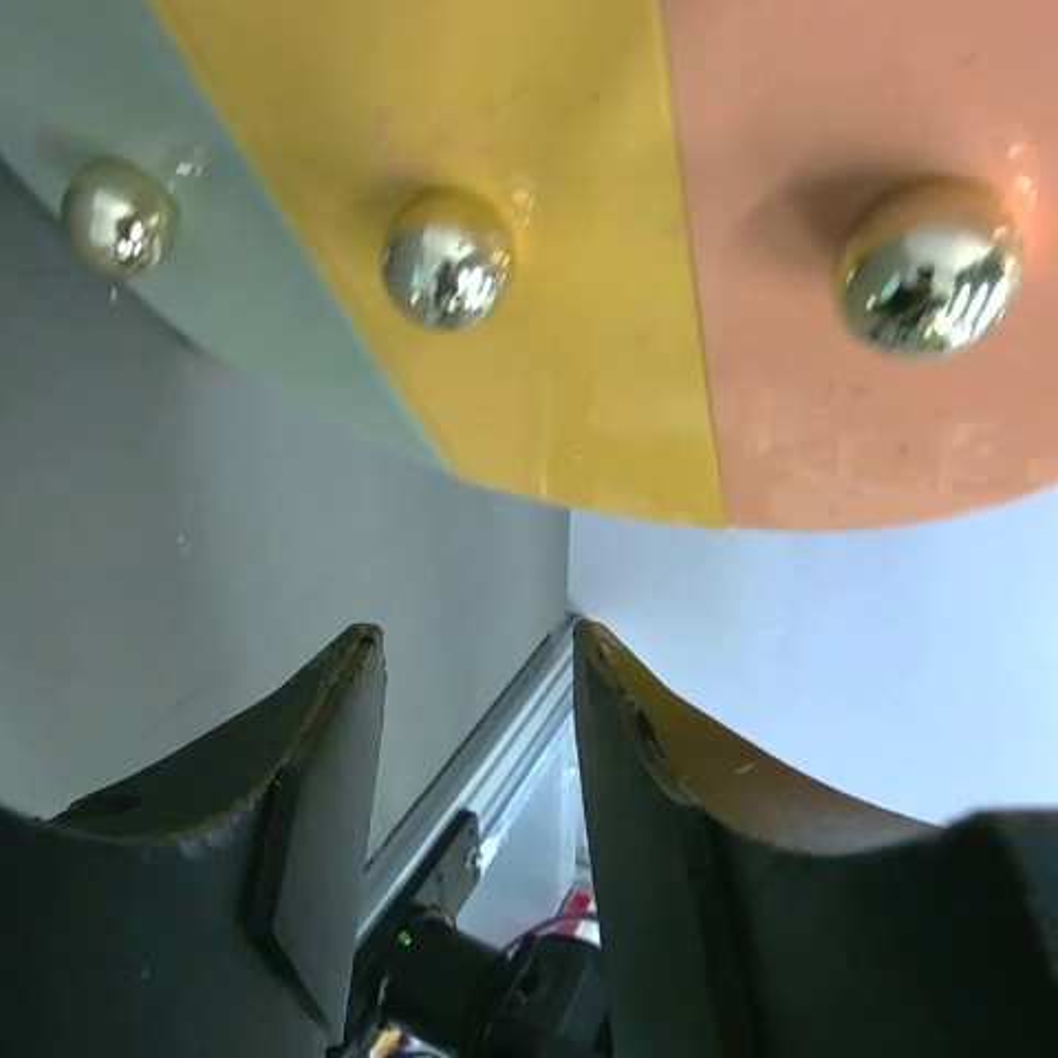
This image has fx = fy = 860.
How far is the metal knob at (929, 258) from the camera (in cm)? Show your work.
True size ~ 2.2 cm
Edges: (929, 181), (929, 355)
Size in the image = 355 - 181 = 174 px
Distance = focal length * true size / size in the image = 860 * 2.2 / 174 = 10.9 cm
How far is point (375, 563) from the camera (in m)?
0.41
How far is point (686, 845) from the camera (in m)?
0.06
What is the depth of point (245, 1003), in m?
0.07
